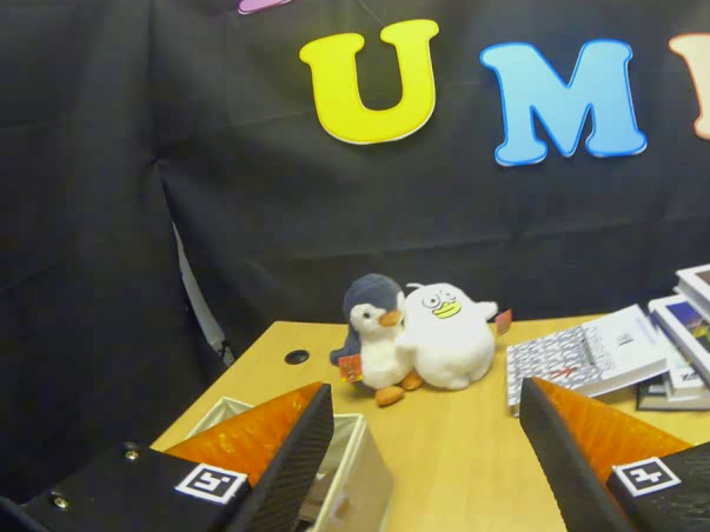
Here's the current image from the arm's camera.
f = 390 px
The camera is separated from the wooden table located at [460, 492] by 40.6 centimetres.
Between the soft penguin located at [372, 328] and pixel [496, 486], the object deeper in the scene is the soft penguin located at [372, 328].
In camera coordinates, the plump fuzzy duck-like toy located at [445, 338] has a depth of 58.0 centimetres.
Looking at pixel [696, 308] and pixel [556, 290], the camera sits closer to pixel [696, 308].
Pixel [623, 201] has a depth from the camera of 69.0 centimetres.
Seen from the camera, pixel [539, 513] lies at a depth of 33.3 centimetres.
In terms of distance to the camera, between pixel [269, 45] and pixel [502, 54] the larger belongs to pixel [269, 45].
